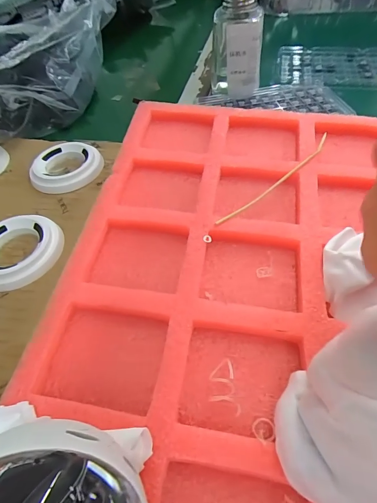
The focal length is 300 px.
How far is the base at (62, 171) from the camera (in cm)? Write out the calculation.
Opposite edges: (30, 180), (102, 156)
Physical span ≈ 7.6 cm
Span in pixels = √((102 − 30)² + (180 − 156)²) = 76 px
Distance from the camera = focal length × physical span ÷ span in pixels = 300 × 7.6 ÷ 76 = 30.0 cm
